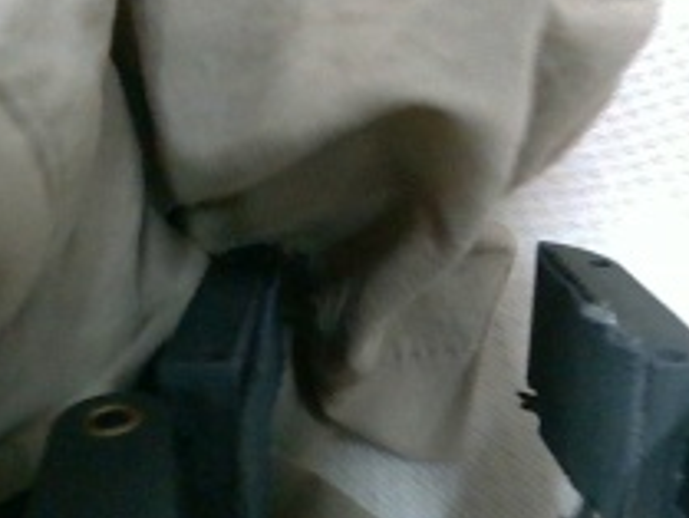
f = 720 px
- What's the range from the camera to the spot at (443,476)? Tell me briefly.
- Somewhere near 11.9 centimetres.
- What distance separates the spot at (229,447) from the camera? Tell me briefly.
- Depth: 7.1 centimetres.
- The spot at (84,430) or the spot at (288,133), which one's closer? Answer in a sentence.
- The spot at (84,430) is nearer.
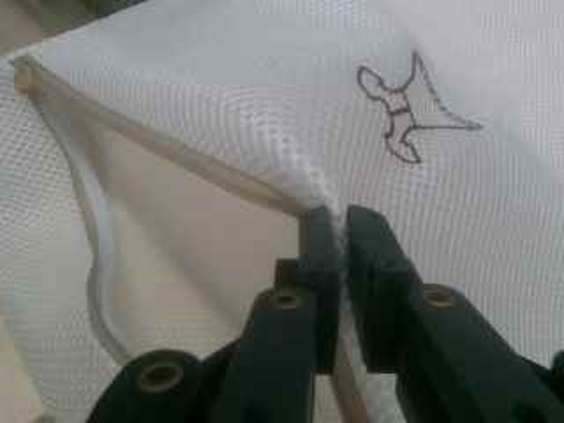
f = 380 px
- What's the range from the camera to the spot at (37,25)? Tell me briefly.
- Somewhere near 27.8 centimetres.
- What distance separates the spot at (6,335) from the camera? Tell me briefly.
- Depth: 20.9 centimetres.
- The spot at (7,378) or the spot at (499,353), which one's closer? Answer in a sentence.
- The spot at (499,353) is nearer.
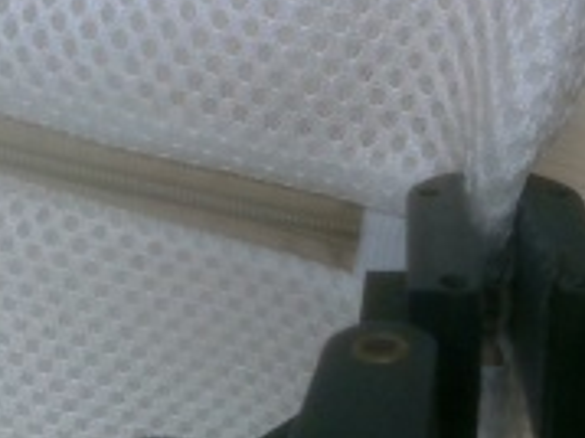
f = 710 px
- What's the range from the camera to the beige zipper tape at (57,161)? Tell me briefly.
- Somewhere near 14.4 centimetres.
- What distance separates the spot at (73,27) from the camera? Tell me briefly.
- Depth: 11.7 centimetres.
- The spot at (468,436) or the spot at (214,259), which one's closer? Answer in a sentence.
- The spot at (468,436) is nearer.
